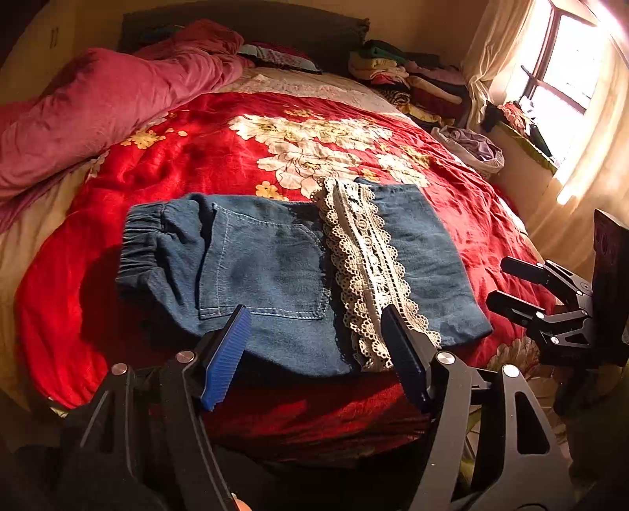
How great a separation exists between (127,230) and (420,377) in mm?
199

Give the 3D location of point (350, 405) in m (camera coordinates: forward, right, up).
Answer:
(0.169, 0.030, -0.127)

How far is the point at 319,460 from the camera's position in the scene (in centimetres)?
17.6

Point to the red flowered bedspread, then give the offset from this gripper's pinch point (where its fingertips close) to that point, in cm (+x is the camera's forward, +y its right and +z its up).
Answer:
[220, 157], offset (16.6, -12.7, 16.2)

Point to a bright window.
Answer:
(566,74)

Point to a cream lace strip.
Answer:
[365, 267]

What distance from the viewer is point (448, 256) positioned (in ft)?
0.848

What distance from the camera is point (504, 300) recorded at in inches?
5.69

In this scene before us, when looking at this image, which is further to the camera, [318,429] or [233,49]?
[233,49]

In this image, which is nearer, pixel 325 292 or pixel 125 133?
pixel 325 292

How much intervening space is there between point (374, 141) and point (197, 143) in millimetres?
352

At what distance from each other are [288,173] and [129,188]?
0.223 meters

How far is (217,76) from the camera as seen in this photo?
0.663m

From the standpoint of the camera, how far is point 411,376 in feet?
0.237

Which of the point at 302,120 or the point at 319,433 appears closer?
the point at 319,433

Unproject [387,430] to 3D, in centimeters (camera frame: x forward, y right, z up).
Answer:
(18.4, 7.2, -17.7)

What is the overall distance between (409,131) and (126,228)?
770mm

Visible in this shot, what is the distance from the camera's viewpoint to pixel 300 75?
117.7cm

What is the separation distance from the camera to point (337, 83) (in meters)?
1.169

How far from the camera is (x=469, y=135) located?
1.387 metres
